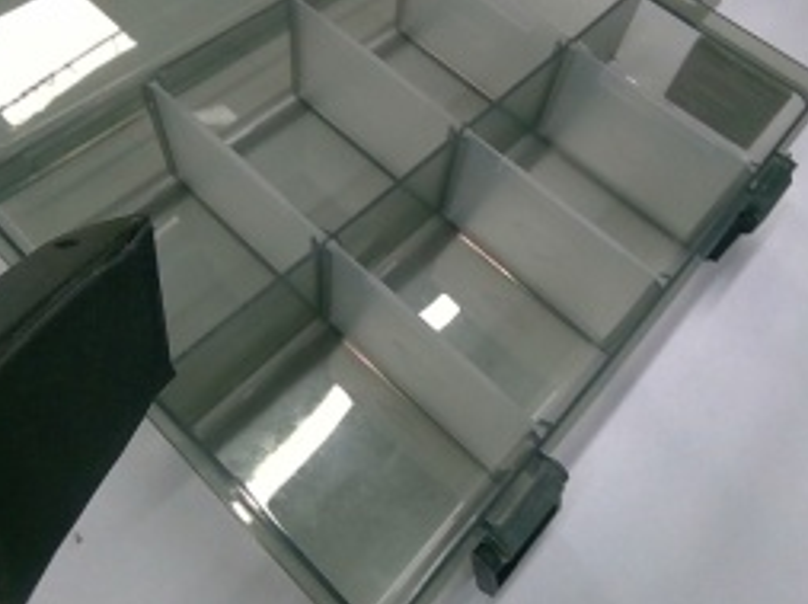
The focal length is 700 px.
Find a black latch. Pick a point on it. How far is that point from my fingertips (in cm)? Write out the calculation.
Where the fingertips would meet: pixel (492, 239), depth ~ 11.2 cm
Black latch: pixel (522, 512), depth ~ 14.3 cm
Forward = object depth - fingertip depth = 14.3 - 11.2 = 3.1 cm
Right of the fingertips ~ 0.9 cm
Down from the fingertips ~ 5.7 cm
Distance = sqrt(forward**2 + right**2 + down**2) = sqrt(3.1**2 + 0.9**2 + 5.7**2) = 6.6 cm
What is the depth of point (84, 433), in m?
0.071
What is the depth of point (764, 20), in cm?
29.1
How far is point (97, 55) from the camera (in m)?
0.228
